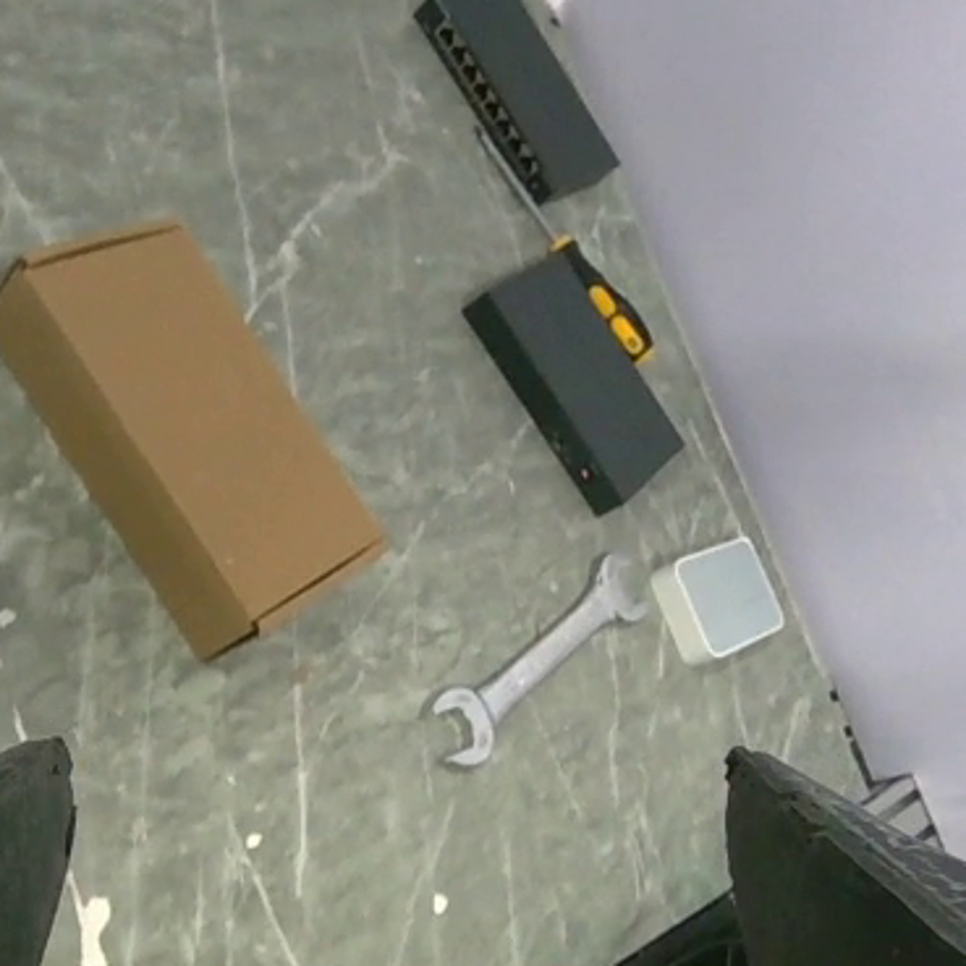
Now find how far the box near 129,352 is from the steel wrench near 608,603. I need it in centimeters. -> 34.5 cm
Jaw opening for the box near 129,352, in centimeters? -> 10.1 cm
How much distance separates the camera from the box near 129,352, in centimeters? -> 47.9 cm
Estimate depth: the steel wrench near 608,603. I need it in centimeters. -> 70.8 cm
